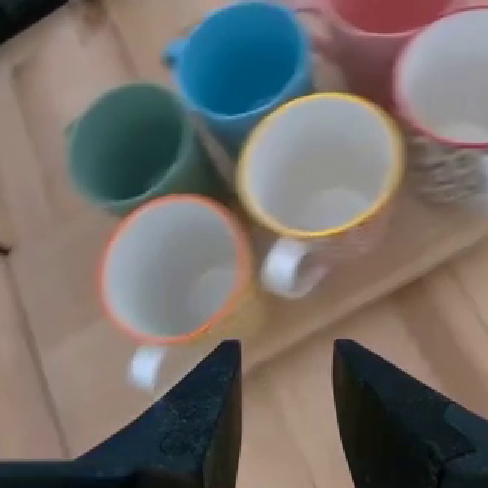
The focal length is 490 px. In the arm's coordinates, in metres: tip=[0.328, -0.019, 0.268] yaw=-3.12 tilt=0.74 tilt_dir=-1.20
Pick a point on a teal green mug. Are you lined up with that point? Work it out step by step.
Teal green mug: pixel (137, 158)
Where the gripper would land if lowered vertically: (374, 417)
Gap right in the picture: about -0.150 m
Gap up in the picture: about 0.182 m
Picture right, in the arm's axes = (cos(yaw), sin(yaw)) = (cos(-3.12), sin(-3.12)) = (-1.000, -0.022)
Picture up, in the arm's axes = (-sin(yaw), cos(yaw)) = (0.022, -1.000)
Move = gap right * picture right + gap up * picture up = -0.150 * (-1.000, -0.022) + 0.182 * (0.022, -1.000) = (0.154, -0.179) m
Goal = tip + move = (0.328, -0.019) + (0.154, -0.179) = (0.482, -0.198) m
Length of the move = sqrt(0.154^2 + (-0.179)^2) = 0.236 m
Lined up (within 0.02 m)? 0.236 >= 0.02, so no
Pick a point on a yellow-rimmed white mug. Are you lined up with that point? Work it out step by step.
Yellow-rimmed white mug: pixel (321, 157)
Where the gripper would land if lowered vertically: (374, 417)
Gap right in the picture: about -0.010 m
Gap up in the picture: about 0.139 m
Picture right, in the arm's axes = (cos(yaw), sin(yaw)) = (cos(-3.12), sin(-3.12)) = (-1.000, -0.022)
Picture up, in the arm's axes = (-sin(yaw), cos(yaw)) = (0.022, -1.000)
Move = gap right * picture right + gap up * picture up = -0.010 * (-1.000, -0.022) + 0.139 * (0.022, -1.000) = (0.013, -0.139) m
Goal = tip + move = (0.328, -0.019) + (0.013, -0.139) = (0.341, -0.158) m
Length of the move = sqrt(0.013^2 + (-0.139)^2) = 0.140 m
Lined up (within 0.02 m)? 0.140 >= 0.02, so no
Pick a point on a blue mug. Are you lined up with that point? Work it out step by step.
Blue mug: pixel (238, 62)
Where the gripper would land if lowered vertically: (374, 417)
Gap right in the picture: about -0.068 m
Gap up in the picture: about 0.240 m
Picture right, in the arm's axes = (cos(yaw), sin(yaw)) = (cos(-3.12), sin(-3.12)) = (-1.000, -0.022)
Picture up, in the arm's axes = (-sin(yaw), cos(yaw)) = (0.022, -1.000)
Move = gap right * picture right + gap up * picture up = -0.068 * (-1.000, -0.022) + 0.240 * (0.022, -1.000) = (0.073, -0.239) m
Goal = tip + move = (0.328, -0.019) + (0.073, -0.239) = (0.401, -0.258) m
Length of the move = sqrt(0.073^2 + (-0.239)^2) = 0.250 m
Lined up (within 0.02 m)? 0.250 >= 0.02, so no
